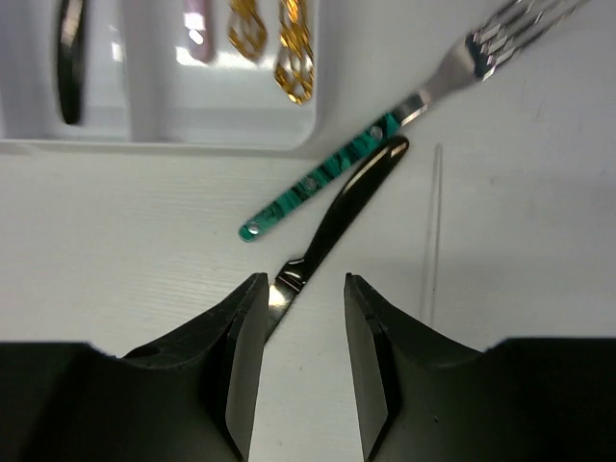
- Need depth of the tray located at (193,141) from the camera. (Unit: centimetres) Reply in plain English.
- The camera is separated from the tray located at (193,141) by 23.2 centimetres.
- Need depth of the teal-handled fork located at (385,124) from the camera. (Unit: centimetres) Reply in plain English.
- The camera is separated from the teal-handled fork located at (385,124) by 20.7 centimetres.
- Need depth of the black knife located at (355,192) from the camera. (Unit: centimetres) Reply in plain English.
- The camera is separated from the black knife located at (355,192) by 22.3 centimetres.
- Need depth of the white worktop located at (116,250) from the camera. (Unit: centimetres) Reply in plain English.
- The camera is separated from the white worktop located at (116,250) by 26.5 centimetres.
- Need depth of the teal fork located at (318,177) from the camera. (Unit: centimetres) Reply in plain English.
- The camera is separated from the teal fork located at (318,177) by 22.2 centimetres.
